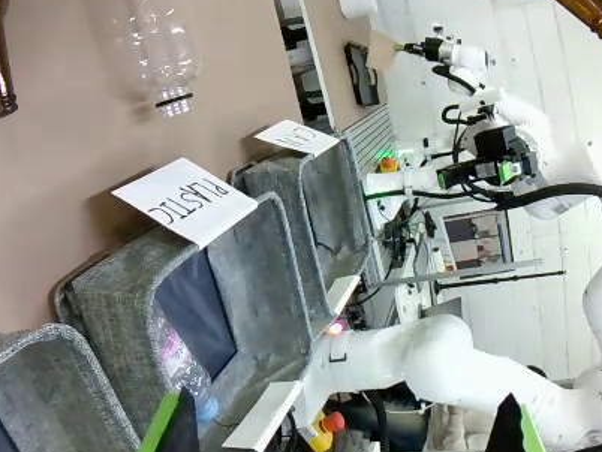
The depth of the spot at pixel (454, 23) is 3.1 m.
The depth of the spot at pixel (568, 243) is 3.2 m.
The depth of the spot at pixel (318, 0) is 1.9 m.
